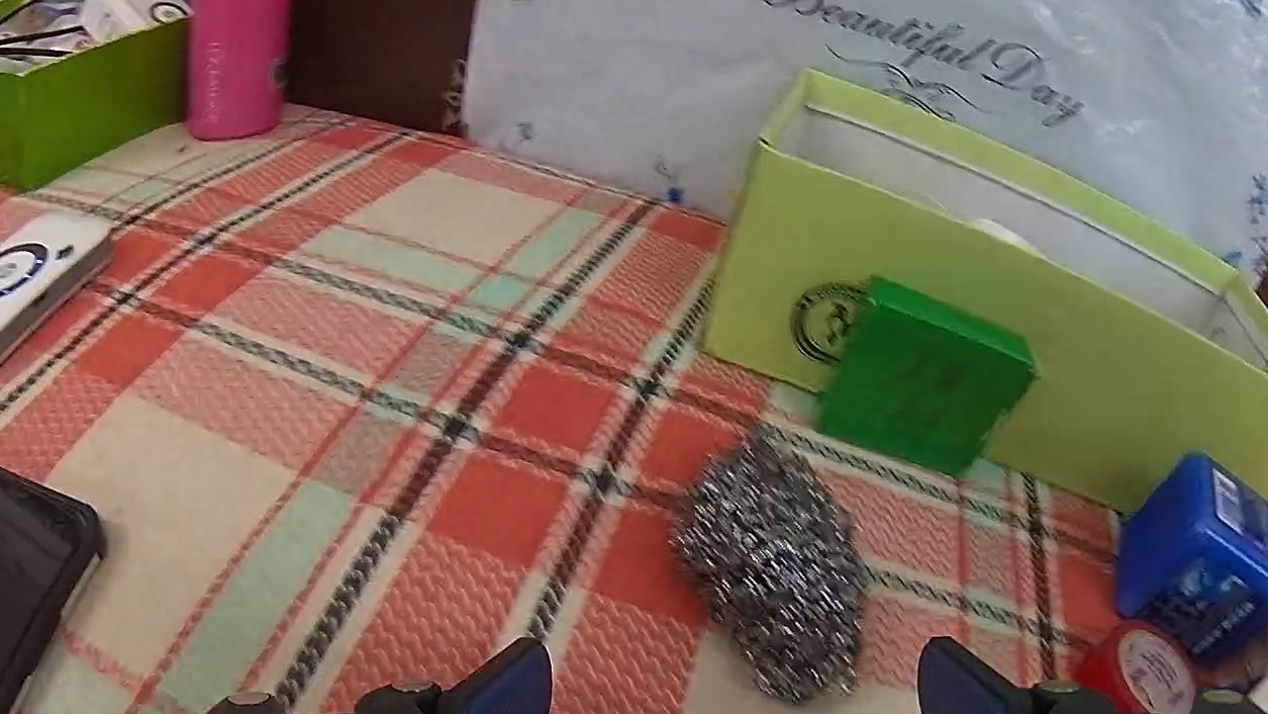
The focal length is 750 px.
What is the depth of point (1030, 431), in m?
0.280
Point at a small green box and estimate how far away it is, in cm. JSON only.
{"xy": [920, 382], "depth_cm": 25.4}
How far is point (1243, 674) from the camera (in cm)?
24.7
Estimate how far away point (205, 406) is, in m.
0.197
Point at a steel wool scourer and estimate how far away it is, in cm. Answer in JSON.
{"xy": [773, 579], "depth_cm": 18.2}
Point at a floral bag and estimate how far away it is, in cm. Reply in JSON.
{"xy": [845, 15], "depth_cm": 32.8}
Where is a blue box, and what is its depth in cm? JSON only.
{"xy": [1202, 560], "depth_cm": 22.3}
